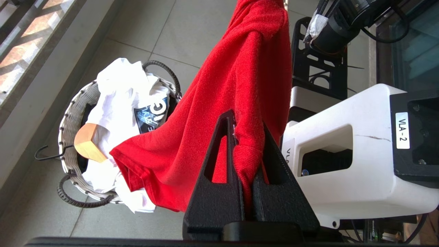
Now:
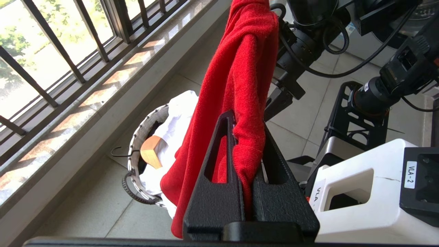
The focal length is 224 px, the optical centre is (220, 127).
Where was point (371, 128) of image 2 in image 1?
[331, 69]
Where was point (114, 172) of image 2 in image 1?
[56, 171]
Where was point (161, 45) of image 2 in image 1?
[68, 2]
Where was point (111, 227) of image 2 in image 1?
[71, 232]
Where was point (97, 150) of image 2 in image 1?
[25, 152]
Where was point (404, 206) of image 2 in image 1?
[400, 173]
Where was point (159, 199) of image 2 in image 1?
[114, 194]
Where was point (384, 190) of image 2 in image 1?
[370, 152]
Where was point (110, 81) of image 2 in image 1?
[7, 63]
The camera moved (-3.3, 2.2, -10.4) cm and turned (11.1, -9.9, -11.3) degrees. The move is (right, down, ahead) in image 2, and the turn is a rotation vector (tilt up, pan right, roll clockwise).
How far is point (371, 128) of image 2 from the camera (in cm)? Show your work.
Match in image 1: (331, 69)
Lens distortion: small
Corrected for the turn = (331, 69) rotated by (-11.1, 9.9, 11.3) degrees = (387, 138)
Disparity in x = 387 - 371 = 16 px
Pixels from centre = 387 - 220 = 167 px
Depth = (focal length * move right - pixels from centre * move ahead) / disparity = (224 * (-3.3) - 167 * (-10.4)) / 16 = (-739.2 - (-1736.8)) / 16 = 997.6 / 16 = 62.4 cm
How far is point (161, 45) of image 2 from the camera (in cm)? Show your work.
Match in image 1: (68, 2)
Lens distortion: small
Corrected for the turn = (68, 2) rotated by (-11.1, 9.9, 11.3) degrees = (147, 42)
Disparity in x = 147 - 161 = -14 px
Pixels from centre = 147 - 220 = -73 px
Depth = (focal length * move right - pixels from centre * move ahead) / disparity = (224 * (-3.3) - (-73) * (-10.4)) / (-14) = (-739.2 - 759.2) / (-14) = -1498.4 / (-14) = 107.0 cm
